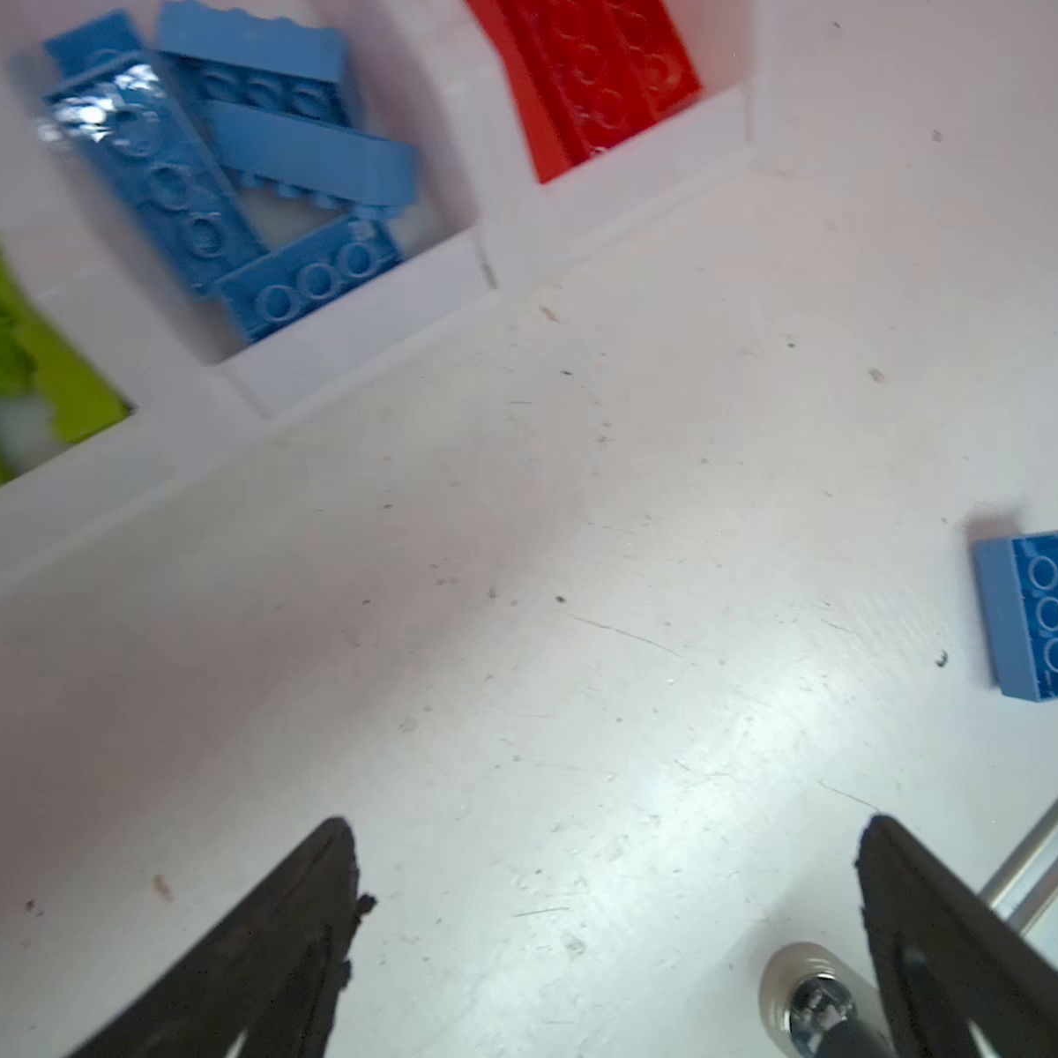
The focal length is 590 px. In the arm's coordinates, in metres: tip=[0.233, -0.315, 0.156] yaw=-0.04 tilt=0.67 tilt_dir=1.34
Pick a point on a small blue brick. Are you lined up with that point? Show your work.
Small blue brick: at (1028, 567)
Spot straight below the gripper: (547, 731)
Gap right in the picture ≈ 0.199 m
Gap up in the picture ≈ 0.061 m
Picture right, in the arm's axes = (cos(yaw), sin(yaw)) = (cos(-0.04), sin(-0.04)) = (0.999, -0.040)
Picture up, in the arm's axes = (-sin(yaw), cos(yaw)) = (0.040, 0.999)
Move = gap right × picture right + gap up × picture up = 0.199 × (0.999, -0.040) + 0.061 × (0.040, 0.999) = (0.201, 0.053) m
Goal = tip + move = (0.233, -0.315) + (0.201, 0.053) = (0.434, -0.262) m
Distance to move = √(0.201² + 0.053²) = 0.208 m
Lined up (within 0.02 m)? 0.208 ≥ 0.02, so no
